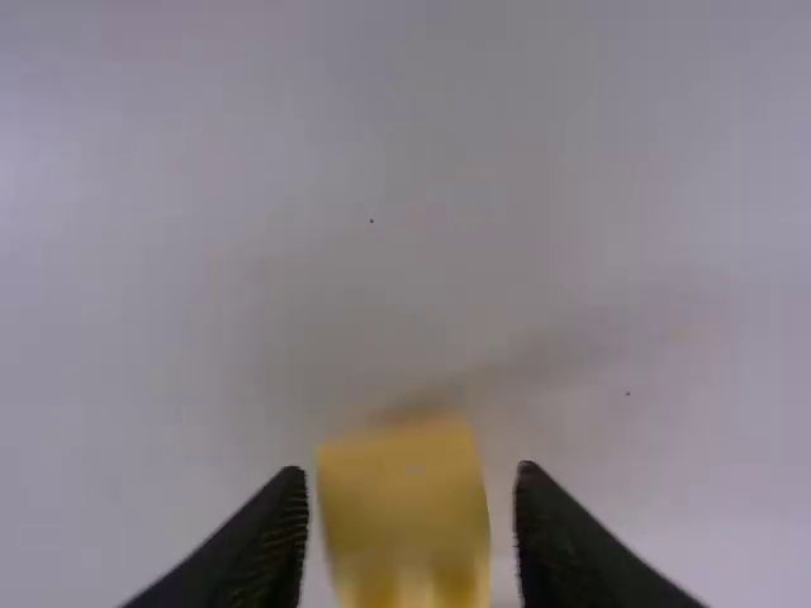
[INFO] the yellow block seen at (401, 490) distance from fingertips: 1 cm
